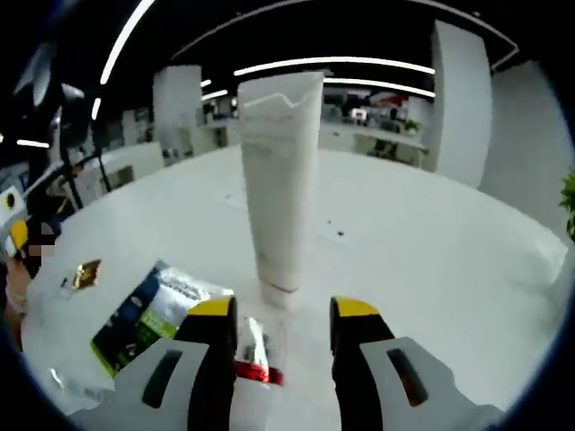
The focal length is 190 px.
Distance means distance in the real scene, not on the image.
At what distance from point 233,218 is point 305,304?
0.677 ft

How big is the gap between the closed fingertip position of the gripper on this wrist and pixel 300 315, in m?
0.064

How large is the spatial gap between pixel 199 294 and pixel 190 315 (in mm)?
111

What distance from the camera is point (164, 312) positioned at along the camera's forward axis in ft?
0.496

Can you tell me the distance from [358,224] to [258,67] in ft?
15.461

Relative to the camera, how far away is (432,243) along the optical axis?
0.265 meters

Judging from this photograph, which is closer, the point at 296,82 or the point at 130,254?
the point at 296,82

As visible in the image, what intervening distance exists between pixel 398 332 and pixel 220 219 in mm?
318

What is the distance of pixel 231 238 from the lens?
282mm

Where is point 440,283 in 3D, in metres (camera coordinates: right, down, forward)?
(0.219, 0.096, 0.189)

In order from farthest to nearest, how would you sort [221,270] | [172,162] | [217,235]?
[172,162] → [217,235] → [221,270]

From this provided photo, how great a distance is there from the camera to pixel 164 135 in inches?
128.70

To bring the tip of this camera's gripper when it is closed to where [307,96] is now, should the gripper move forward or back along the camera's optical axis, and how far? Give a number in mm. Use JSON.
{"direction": "back", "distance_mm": 46}

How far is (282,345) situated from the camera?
0.472 feet

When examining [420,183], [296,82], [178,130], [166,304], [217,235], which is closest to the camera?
[296,82]

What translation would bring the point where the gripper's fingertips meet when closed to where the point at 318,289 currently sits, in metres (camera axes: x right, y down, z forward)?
(0.026, 0.029, 0.075)

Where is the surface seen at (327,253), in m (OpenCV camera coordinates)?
(0.059, 0.053, 0.257)

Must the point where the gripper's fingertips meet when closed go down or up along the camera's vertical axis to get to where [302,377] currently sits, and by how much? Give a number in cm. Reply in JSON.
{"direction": "down", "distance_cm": 8.0}

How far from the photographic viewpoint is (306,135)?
95 mm

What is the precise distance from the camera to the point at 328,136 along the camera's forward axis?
1.968 metres

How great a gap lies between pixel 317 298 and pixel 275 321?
53 millimetres

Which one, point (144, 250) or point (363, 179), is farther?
point (363, 179)

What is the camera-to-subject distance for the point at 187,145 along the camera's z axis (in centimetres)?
354.1

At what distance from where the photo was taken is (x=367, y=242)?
10.87 inches

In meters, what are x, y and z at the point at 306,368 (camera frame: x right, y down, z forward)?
(0.018, 0.131, 0.123)

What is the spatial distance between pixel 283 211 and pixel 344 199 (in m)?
0.319

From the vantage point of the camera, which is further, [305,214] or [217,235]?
[217,235]
